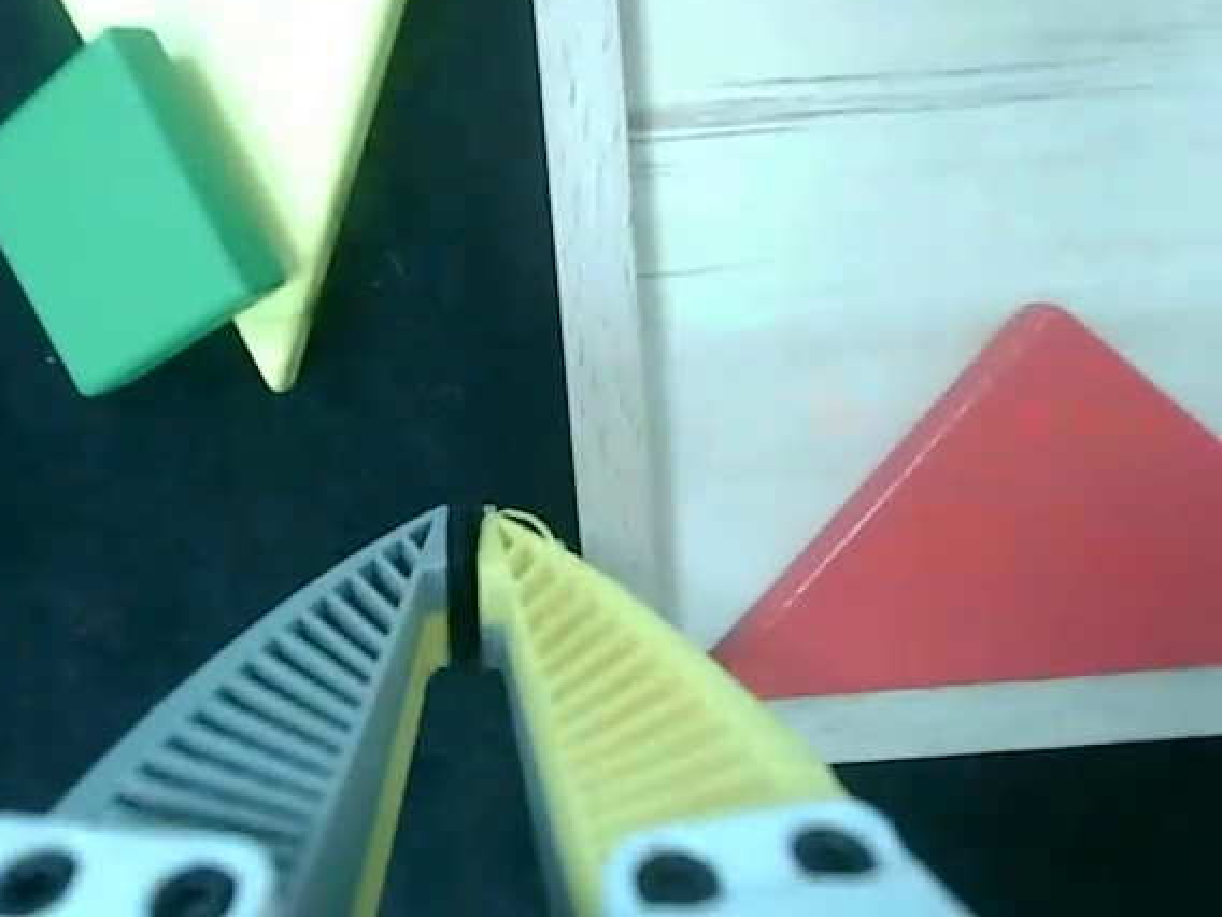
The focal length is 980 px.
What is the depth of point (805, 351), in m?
0.130
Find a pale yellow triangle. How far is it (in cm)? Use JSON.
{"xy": [287, 13], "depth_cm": 12.2}
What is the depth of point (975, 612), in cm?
12.8
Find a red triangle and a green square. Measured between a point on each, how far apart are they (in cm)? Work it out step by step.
Red triangle: at (986, 532), depth ≈ 12.6 cm
Green square: at (115, 207), depth ≈ 11.9 cm
Difference across the image ≈ 11.6 cm
Depth difference = 12.6 − 11.9 = 0.7 cm
Straight-line distance = √(difference across the image² + depth difference²) = √(11.6² + 0.7²) = 11.6 cm
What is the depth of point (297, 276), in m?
0.125
